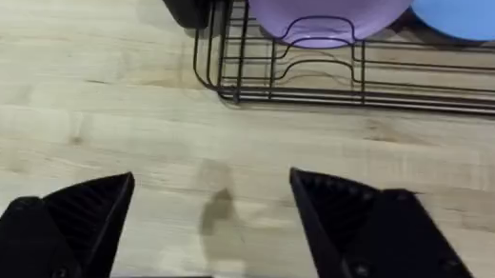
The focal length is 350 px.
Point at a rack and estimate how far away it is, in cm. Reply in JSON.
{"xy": [406, 69], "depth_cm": 43.4}
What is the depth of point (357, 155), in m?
0.420
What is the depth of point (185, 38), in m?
0.477
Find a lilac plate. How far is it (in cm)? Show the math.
Location: (299, 8)
Opposite edges: (253, 14), (400, 14)
Size in pixels = 400 - 253 = 147 px
Actual size ≈ 16.3 cm
Depth = focal length · actual size / size in pixels = 350 · 16.3 / 147 = 38.8 cm
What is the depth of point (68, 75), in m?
0.487
